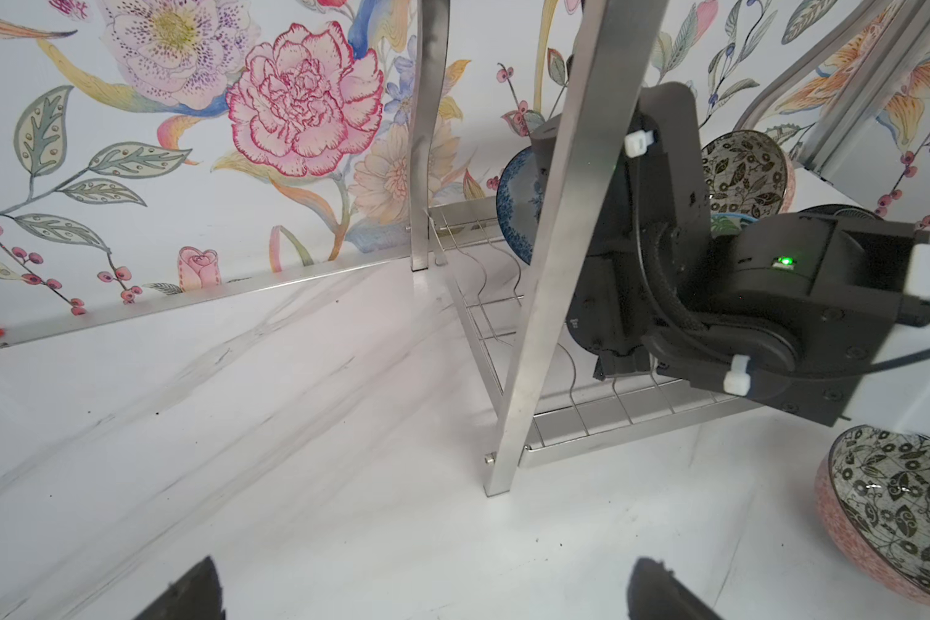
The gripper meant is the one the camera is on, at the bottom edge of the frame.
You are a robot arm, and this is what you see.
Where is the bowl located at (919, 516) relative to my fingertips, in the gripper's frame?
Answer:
right by 37.0 cm; down by 15.6 cm; forward by 15.8 cm
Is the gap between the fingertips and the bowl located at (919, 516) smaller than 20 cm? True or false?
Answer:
false
